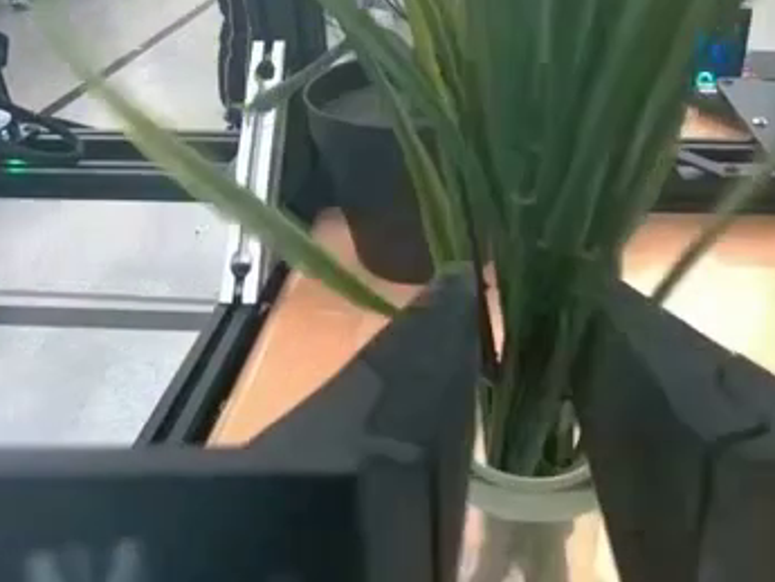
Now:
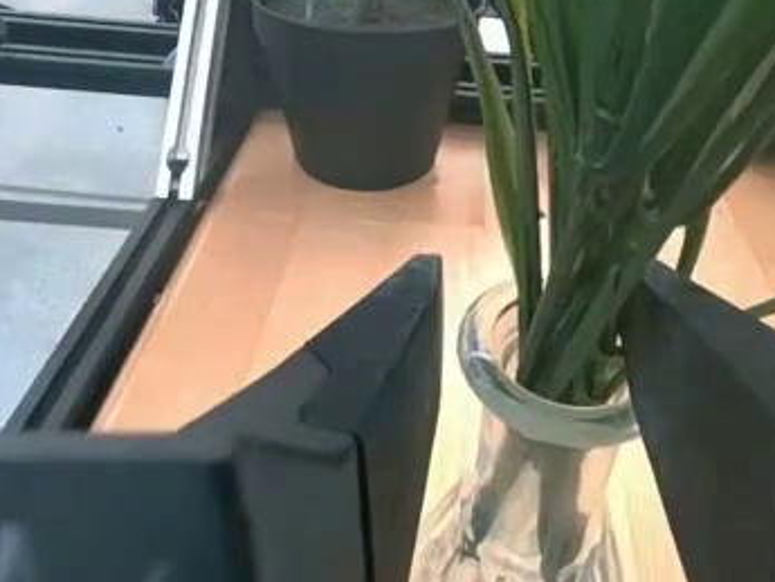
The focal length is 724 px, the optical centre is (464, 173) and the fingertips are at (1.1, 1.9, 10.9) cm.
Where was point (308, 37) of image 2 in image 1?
[360, 135]
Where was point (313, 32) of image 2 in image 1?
[364, 130]
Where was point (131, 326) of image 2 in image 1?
[201, 427]
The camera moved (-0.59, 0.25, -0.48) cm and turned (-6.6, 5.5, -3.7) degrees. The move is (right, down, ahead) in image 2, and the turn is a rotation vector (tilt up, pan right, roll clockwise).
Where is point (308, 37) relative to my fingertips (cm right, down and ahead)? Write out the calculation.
In image 1: (360, 135)
Lens distortion: small, but the shift is too small to rely on once the turn is undone
Depth by eye ≈ 34.7 cm
Right of the camera = (x - centre x) × depth / focal length = (308 - 464) × 34.7 / 724 = -7.5 cm
Down from the camera = (y - centre y) × depth / focal length = (37 - 173) × 34.7 / 724 = -6.5 cm
From the fingertips = (right, down, depth) - fingertips = (-7.5, -6.5, 34.7) - (1.1, 1.9, 10.9) = (-8.6, -8.4, 23.8) cm
Between the fingers? no
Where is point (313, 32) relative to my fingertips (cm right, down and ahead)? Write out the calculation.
In image 1: (364, 130)
Lens distortion: small, but the shift is too small to rely on once the turn is undone
Depth by eye ≈ 34.5 cm
Right of the camera = (x - centre x) × depth / focal length = (313 - 464) × 34.5 / 724 = -7.2 cm
Down from the camera = (y - centre y) × depth / focal length = (32 - 173) × 34.5 / 724 = -6.7 cm
From the fingertips = (right, down, depth) - fingertips = (-7.2, -6.7, 34.5) - (1.1, 1.9, 10.9) = (-8.3, -8.6, 23.6) cm
Between the fingers? no
